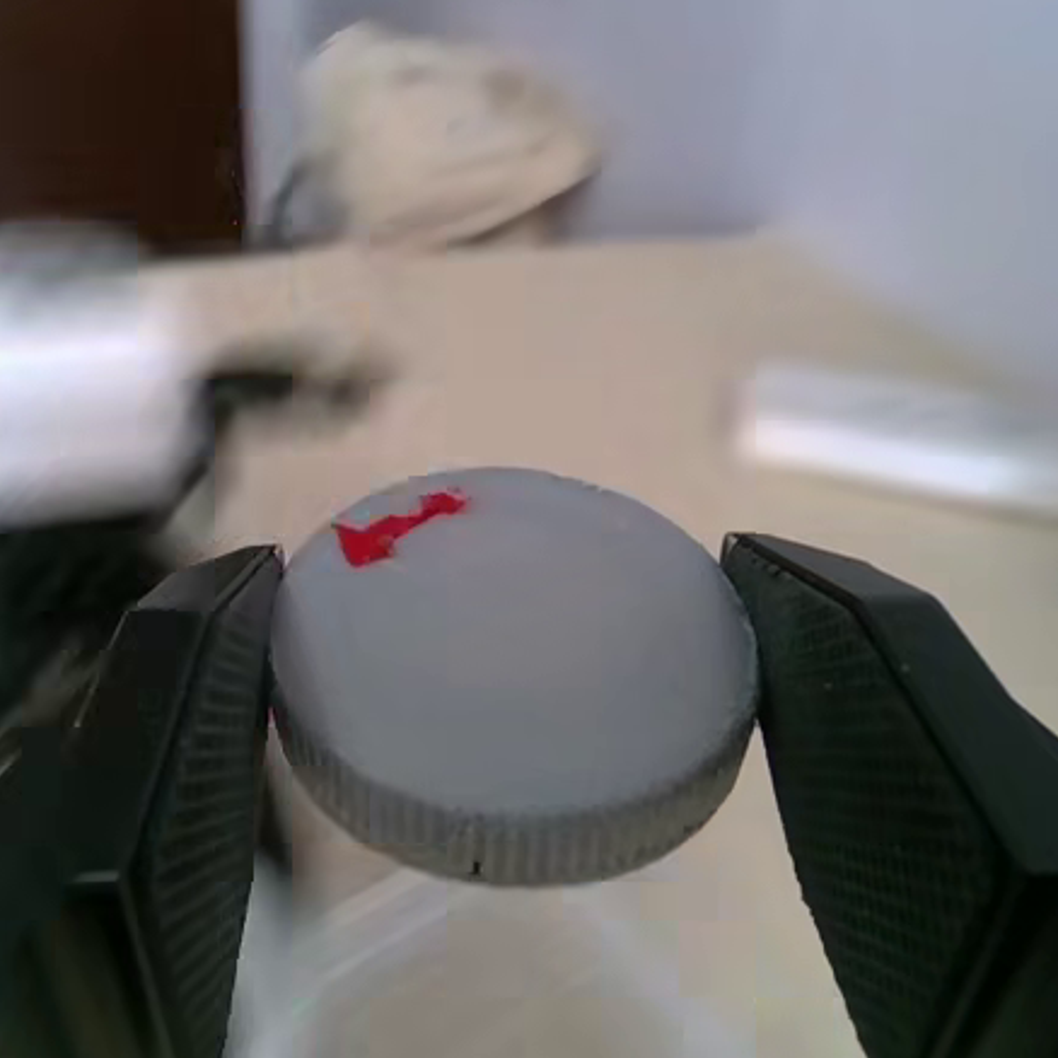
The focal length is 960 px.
width across the lid at [510, 667]: 46 mm
estimated depth of the lid at [510, 667]: 90 mm
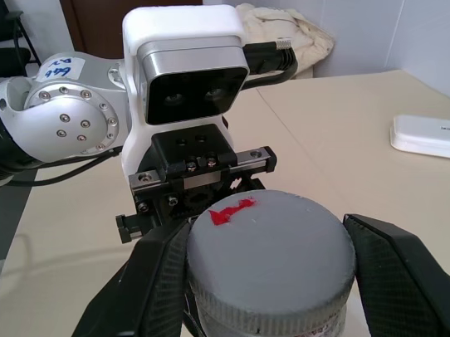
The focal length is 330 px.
estimated depth of the lid at [269, 250]: 91 mm
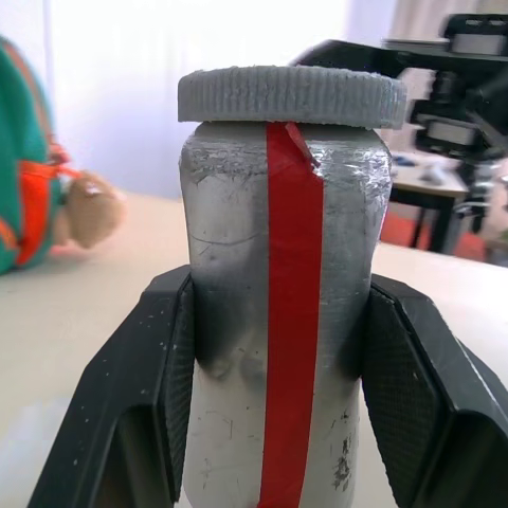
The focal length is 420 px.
estimated depth of the lid at [292, 95]: 70 mm
